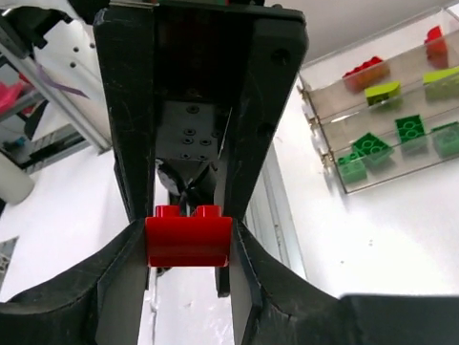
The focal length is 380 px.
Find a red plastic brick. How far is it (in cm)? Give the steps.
Pixel: (196, 240)
Endpoints: (188, 217), (188, 266)
Apparent size = 266 − 217 = 49 px
Actual size ≈ 1.9 cm
Distance from the camera = focal length × actual size / apparent size = 380 × 1.9 / 49 = 14.7 cm
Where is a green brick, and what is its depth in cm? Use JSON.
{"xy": [449, 139], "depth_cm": 43.9}
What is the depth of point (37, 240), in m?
0.764
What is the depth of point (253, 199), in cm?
57.7
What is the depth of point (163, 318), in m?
0.510
